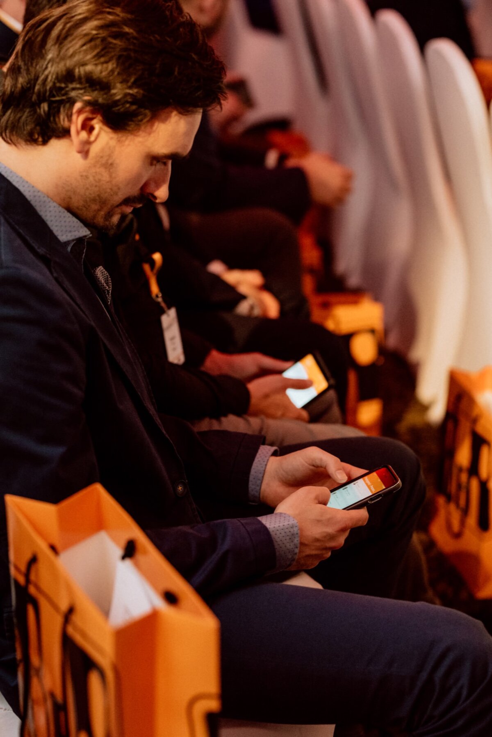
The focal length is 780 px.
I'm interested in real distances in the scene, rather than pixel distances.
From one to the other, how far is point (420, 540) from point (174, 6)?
54.9 inches

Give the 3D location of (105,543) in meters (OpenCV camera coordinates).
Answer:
(-0.15, 0.19, 0.85)

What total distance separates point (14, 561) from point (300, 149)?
10.4ft

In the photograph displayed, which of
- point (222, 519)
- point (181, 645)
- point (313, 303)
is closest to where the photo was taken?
point (181, 645)

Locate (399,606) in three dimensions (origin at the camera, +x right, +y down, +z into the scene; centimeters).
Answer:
(21, 32, 106)

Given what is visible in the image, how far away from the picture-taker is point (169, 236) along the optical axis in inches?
81.2

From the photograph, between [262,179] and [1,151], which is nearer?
[1,151]

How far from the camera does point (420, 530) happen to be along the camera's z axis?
1999mm

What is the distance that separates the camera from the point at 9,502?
802 millimetres

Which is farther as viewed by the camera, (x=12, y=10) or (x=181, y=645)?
(x=12, y=10)

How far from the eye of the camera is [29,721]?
0.90 meters

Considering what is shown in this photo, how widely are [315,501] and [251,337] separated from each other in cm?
90

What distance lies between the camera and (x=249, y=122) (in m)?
4.49

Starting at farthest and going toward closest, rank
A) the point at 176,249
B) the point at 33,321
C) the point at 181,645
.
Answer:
the point at 176,249, the point at 33,321, the point at 181,645

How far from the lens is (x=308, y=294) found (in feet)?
8.73

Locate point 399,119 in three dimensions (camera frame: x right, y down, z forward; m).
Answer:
(0.46, -0.76, 2.36)

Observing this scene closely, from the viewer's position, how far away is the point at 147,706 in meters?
0.77

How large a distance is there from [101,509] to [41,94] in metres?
0.55

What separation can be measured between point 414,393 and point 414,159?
76 centimetres

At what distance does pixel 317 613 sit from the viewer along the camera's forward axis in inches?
40.5

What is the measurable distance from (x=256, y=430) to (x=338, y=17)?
1879mm

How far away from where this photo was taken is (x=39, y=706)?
0.86 metres
